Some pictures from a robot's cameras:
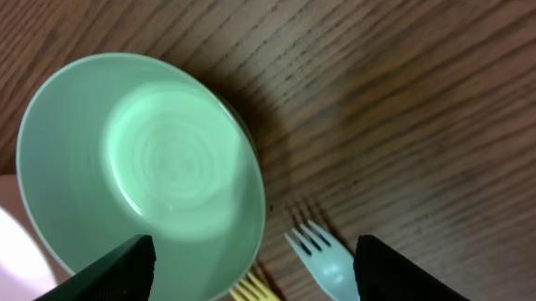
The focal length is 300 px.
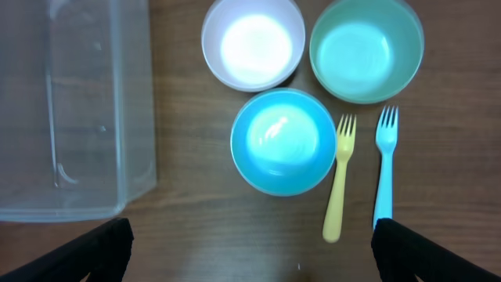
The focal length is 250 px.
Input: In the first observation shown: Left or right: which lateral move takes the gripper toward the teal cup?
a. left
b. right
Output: a. left
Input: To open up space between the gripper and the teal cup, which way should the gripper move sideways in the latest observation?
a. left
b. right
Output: a. left
